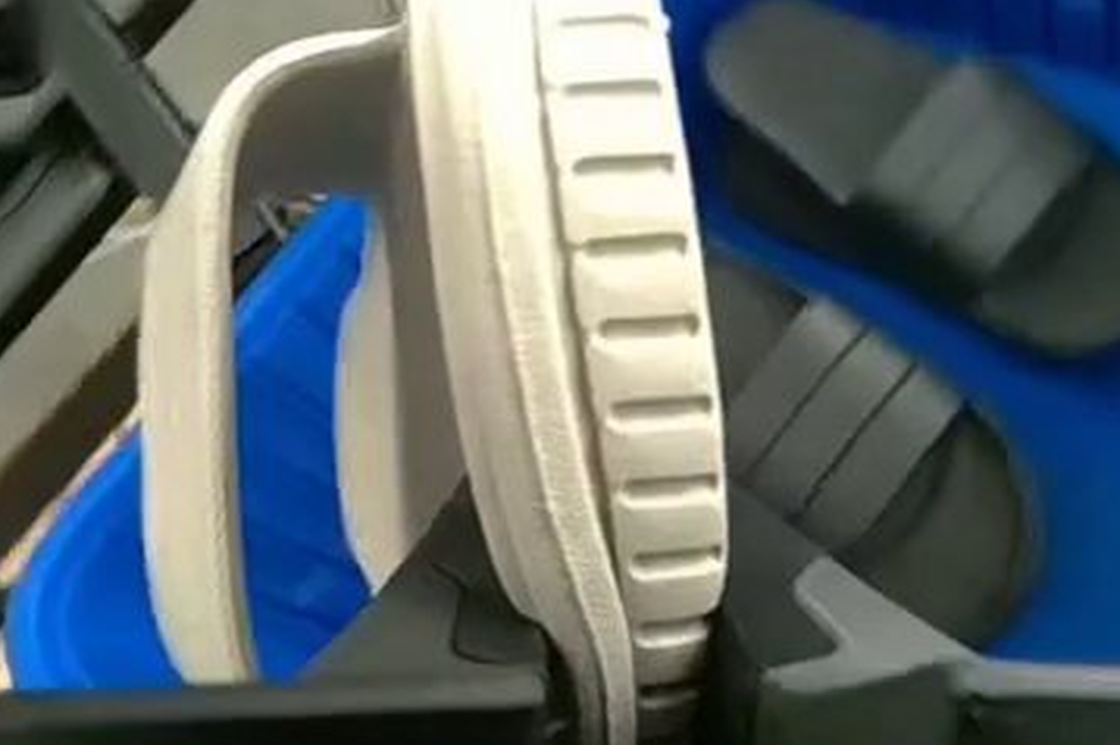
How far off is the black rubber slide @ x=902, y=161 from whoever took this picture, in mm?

424

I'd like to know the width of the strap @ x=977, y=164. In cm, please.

6.6

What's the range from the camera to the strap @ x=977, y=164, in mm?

417

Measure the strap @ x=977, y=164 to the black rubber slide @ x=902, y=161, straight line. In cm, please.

2.9

